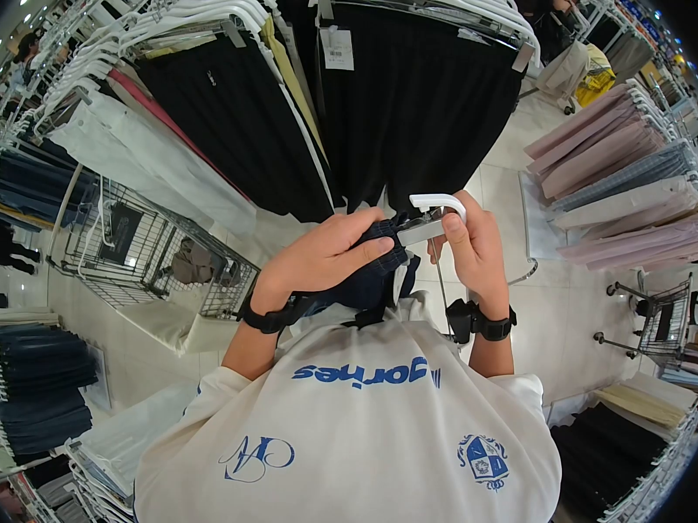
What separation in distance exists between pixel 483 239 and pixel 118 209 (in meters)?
1.231

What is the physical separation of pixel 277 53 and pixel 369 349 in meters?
0.520

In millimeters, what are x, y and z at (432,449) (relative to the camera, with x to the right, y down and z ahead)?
(77, 166, 187)

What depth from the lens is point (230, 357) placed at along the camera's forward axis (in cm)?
31.7

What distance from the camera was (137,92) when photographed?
0.398m

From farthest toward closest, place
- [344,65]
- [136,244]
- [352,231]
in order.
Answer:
[136,244], [344,65], [352,231]

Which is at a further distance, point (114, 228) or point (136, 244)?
point (136, 244)

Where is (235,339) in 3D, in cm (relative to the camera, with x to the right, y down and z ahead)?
(-14.4, 10.1, 31.3)

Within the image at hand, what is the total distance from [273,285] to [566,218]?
1.434m

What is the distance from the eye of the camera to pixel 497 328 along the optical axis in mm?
303

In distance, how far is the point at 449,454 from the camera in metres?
0.183

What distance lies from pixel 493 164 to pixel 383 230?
5.066ft

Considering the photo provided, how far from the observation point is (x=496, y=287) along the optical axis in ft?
0.916

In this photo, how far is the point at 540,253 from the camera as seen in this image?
1.333m

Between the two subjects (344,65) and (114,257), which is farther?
(114,257)

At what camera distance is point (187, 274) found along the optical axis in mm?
931

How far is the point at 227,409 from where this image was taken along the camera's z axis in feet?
0.800

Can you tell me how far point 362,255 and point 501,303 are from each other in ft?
0.608

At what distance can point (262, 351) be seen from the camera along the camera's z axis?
12.63 inches

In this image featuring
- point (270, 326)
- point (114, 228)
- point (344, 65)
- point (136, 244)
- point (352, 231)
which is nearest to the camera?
point (352, 231)

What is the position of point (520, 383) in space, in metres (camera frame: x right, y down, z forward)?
(0.244, 0.169, 0.291)

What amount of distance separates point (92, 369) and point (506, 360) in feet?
7.940

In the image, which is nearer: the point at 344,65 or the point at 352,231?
the point at 352,231
